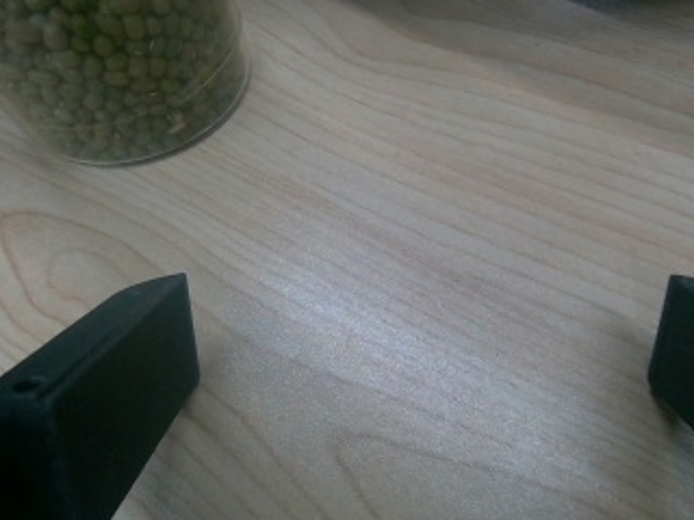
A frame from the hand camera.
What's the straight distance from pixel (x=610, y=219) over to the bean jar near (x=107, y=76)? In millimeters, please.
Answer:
108 millimeters
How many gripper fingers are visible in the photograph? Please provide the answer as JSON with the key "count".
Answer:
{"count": 2}
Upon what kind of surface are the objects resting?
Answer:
The surface is pale and has a wood-grain pattern.
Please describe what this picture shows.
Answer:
The picture shows a clear container filled with small green beans at the upper left of a light wood-grain surface, with two dark gripper fingers at the left and right edges.
